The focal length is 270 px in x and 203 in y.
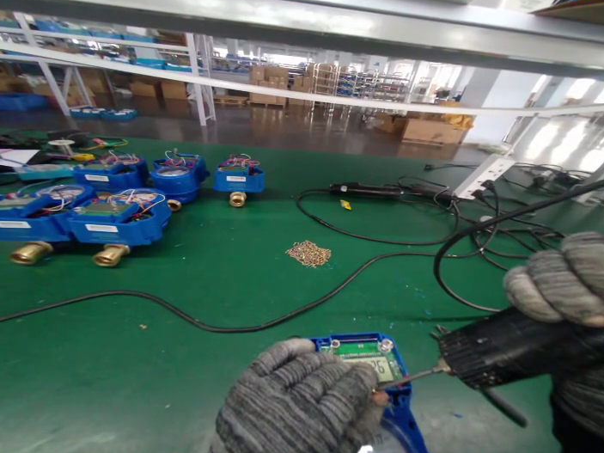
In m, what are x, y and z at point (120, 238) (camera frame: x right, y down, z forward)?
(-0.280, 0.023, 0.440)

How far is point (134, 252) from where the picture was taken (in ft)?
1.663

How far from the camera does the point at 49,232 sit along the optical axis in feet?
1.478

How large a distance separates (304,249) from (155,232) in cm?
25.6

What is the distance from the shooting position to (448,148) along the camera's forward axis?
5.400 meters

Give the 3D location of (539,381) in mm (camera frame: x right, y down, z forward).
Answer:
(113, 97, 128)

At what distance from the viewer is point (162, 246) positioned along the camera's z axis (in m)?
0.523

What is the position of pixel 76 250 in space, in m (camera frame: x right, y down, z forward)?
(-0.400, 0.054, 0.513)

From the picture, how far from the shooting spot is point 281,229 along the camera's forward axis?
58.6 cm

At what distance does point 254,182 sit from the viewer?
25.18 inches

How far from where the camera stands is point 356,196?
771 millimetres

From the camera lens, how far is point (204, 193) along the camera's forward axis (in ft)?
2.462

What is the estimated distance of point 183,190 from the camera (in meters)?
0.610
